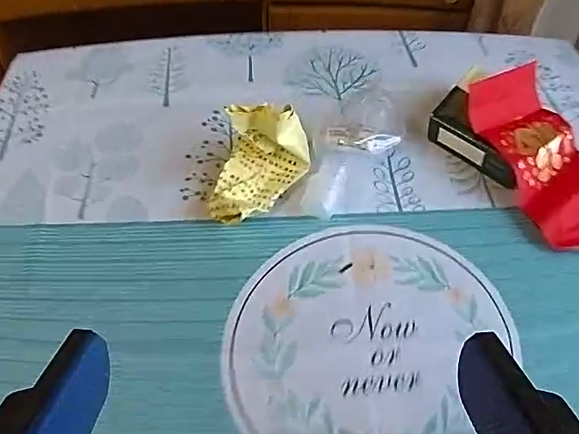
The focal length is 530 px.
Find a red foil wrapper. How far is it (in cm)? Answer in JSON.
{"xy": [568, 193], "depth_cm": 39.2}
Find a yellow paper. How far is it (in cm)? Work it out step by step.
Pixel: (270, 154)
Edge pixels: (253, 213), (274, 105)
Apparent size = sqrt((274 - 253)^2 + (213 - 105)^2) = 110 px
Real size: about 8.4 cm
Depth = focal length * real size / apparent size = 530 * 8.4 / 110 = 40.5 cm
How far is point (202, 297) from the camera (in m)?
0.372
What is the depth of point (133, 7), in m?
0.801
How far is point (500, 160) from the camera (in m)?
0.414
